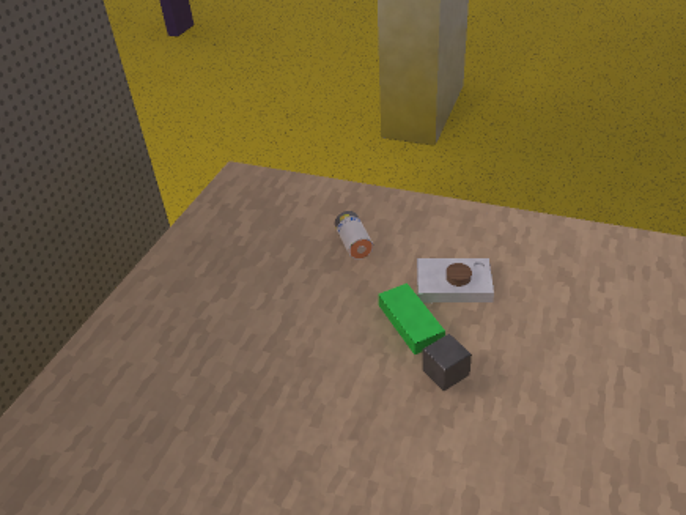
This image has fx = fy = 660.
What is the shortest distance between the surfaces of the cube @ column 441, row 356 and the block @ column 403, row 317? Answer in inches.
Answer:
approximately 0.7 in
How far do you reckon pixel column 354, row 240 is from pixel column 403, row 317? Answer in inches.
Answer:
approximately 5.3 in
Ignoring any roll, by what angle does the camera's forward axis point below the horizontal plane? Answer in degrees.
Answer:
approximately 41°
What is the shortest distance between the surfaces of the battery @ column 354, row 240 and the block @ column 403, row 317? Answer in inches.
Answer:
approximately 3.2 in
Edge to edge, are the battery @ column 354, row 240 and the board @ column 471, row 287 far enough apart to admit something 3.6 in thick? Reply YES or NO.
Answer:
NO
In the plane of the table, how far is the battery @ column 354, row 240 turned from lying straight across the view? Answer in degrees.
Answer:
approximately 73°
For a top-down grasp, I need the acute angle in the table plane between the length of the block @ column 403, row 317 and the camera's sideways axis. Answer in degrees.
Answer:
approximately 65°
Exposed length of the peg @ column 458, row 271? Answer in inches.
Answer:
approximately 0.4 in
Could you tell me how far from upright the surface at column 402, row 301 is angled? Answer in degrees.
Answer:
approximately 90°
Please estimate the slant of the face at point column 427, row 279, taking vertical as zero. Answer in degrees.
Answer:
approximately 89°
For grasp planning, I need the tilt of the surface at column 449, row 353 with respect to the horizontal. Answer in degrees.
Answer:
approximately 0°
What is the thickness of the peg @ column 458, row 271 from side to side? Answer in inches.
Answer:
approximately 1.2 in
